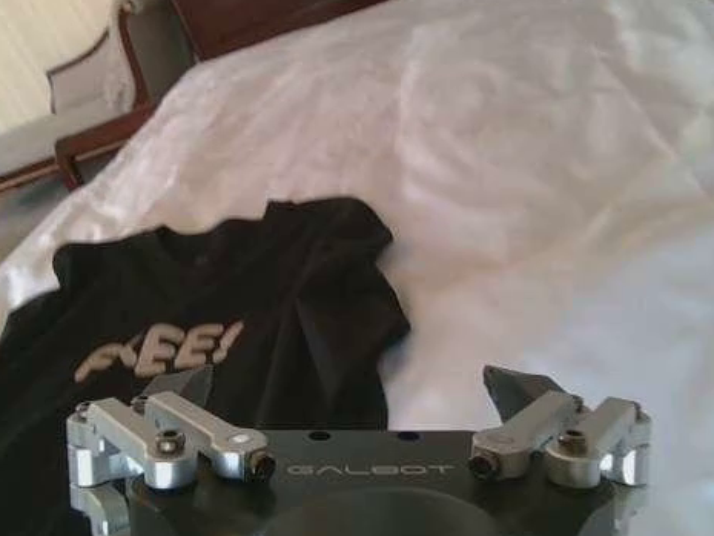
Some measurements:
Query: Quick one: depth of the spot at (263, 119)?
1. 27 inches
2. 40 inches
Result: 2. 40 inches
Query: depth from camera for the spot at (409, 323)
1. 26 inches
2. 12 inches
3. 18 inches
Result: 3. 18 inches
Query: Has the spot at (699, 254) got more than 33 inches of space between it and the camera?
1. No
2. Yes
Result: 1. No
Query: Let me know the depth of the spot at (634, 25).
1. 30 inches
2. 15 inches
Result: 1. 30 inches
